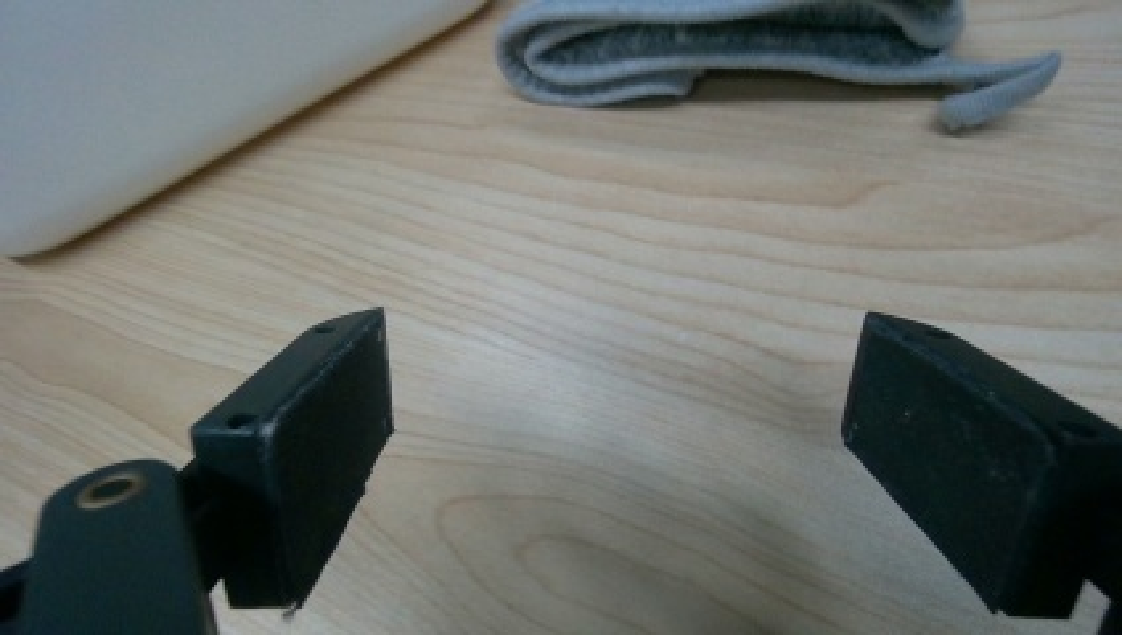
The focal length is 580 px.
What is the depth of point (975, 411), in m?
0.07
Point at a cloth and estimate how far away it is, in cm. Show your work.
Position in the image: (739, 46)
Opposite edges: (498, 66), (1059, 66)
Apparent size = 1059 - 498 = 561 px
Actual size ≈ 17.0 cm
Depth = focal length × actual size / apparent size = 580 × 17.0 / 561 = 17.6 cm
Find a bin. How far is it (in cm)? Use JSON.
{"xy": [170, 91], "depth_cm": 19.8}
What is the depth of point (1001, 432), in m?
0.07
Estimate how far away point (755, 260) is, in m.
0.16
